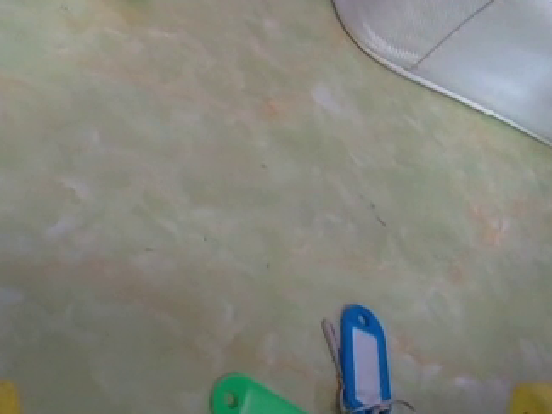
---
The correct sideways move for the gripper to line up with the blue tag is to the right.
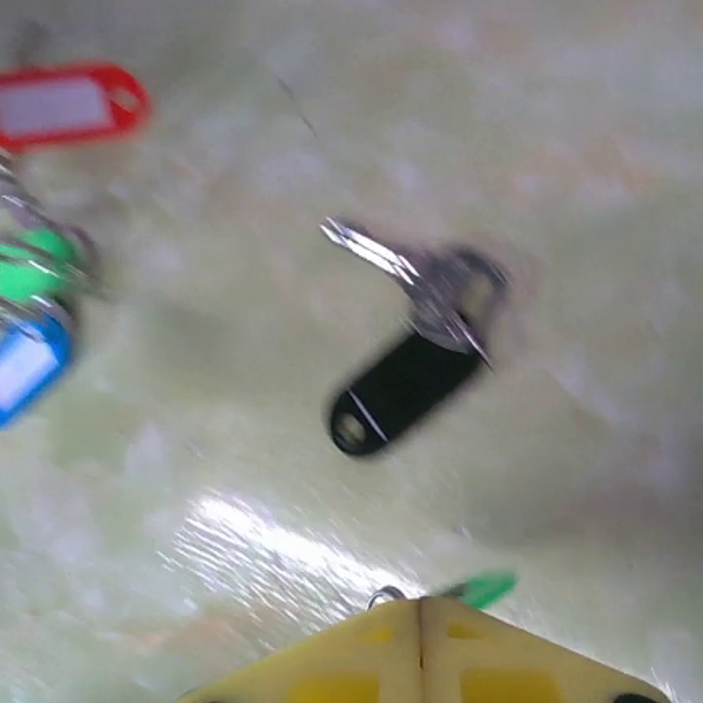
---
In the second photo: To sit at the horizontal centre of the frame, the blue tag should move right.
